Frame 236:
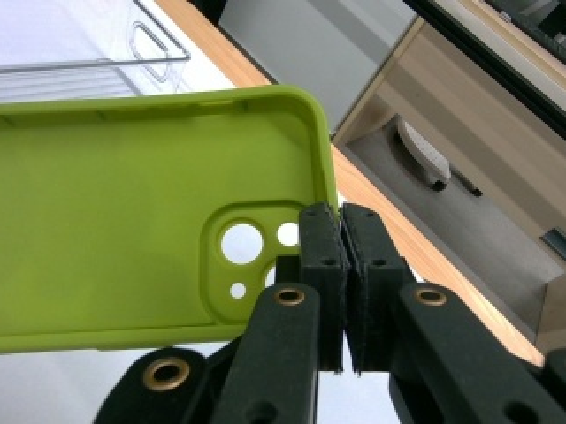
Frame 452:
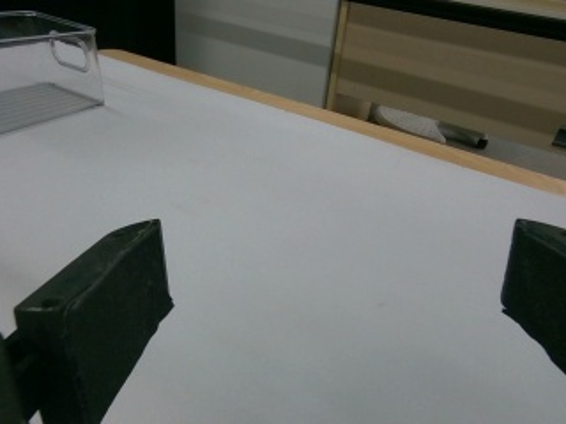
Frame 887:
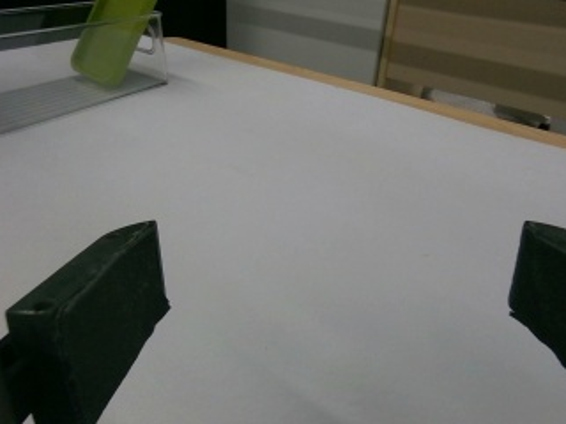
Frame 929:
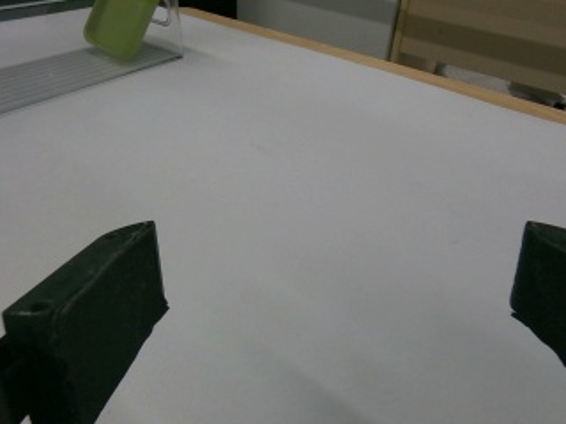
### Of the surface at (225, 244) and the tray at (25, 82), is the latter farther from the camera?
yes

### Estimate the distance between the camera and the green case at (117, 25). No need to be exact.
The depth is 14 in.

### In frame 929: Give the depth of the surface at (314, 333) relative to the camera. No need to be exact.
Close to 7 in.

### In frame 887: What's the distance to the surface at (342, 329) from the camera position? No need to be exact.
It's 7 in away.

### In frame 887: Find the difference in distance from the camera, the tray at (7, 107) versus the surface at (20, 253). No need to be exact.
Approximately 4 in.

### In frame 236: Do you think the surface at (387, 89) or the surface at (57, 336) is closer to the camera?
The surface at (57, 336) is closer to the camera.

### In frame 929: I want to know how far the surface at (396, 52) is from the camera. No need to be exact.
It's roughly 56 in from the lens.

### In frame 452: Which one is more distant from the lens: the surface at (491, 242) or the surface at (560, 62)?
My answer is the surface at (560, 62).

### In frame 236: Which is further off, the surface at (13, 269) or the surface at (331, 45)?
The surface at (331, 45) is the farther one.

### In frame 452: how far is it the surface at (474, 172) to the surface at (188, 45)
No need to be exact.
About 65 in, straight-line.

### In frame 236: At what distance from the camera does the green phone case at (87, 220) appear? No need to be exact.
Close to 4 in.

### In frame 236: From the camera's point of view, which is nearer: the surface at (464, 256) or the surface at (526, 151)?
That's the surface at (526, 151).

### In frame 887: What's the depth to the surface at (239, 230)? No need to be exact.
Roughly 9 in from the viewpoint.

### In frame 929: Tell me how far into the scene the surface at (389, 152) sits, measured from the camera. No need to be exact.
Estimated at 11 in.

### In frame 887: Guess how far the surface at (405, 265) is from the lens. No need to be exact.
I'd say 9 in.

